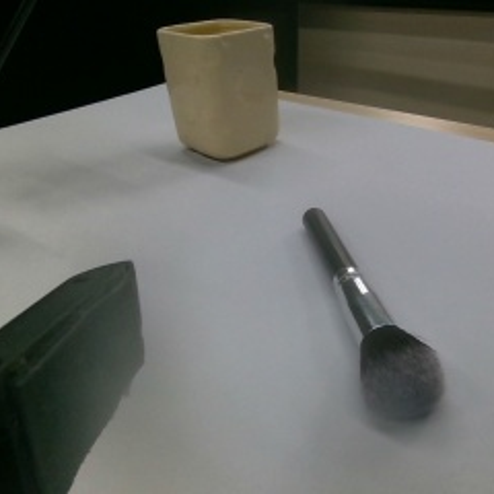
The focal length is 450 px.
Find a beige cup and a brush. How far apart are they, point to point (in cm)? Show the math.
Beige cup: pixel (219, 52), depth ~ 36.0 cm
Brush: pixel (400, 365), depth ~ 17.6 cm
Offset in the image plane ~ 23.2 cm
Depth offset = 36.0 - 17.6 = 18.4 cm
Straight-line distance = sqrt(offset in the image plane**2 + depth offset**2) = sqrt(23.2**2 + 18.4**2) = 29.6 cm
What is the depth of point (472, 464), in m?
0.167
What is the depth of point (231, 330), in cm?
23.2
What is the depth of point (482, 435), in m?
0.177
